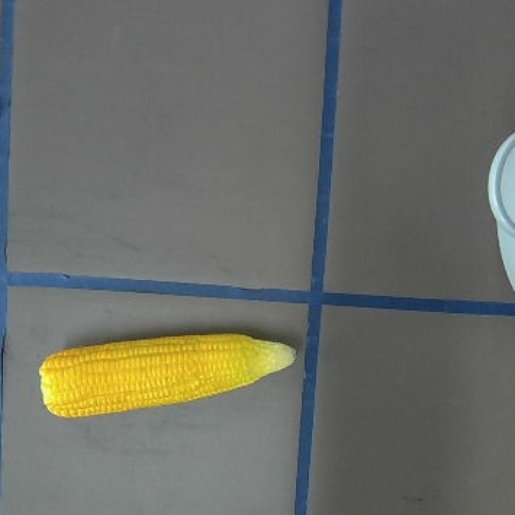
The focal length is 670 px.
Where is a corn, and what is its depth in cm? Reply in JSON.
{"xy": [125, 375], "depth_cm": 46.9}
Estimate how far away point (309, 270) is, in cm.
50.6
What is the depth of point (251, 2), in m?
0.489
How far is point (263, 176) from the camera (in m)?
0.500
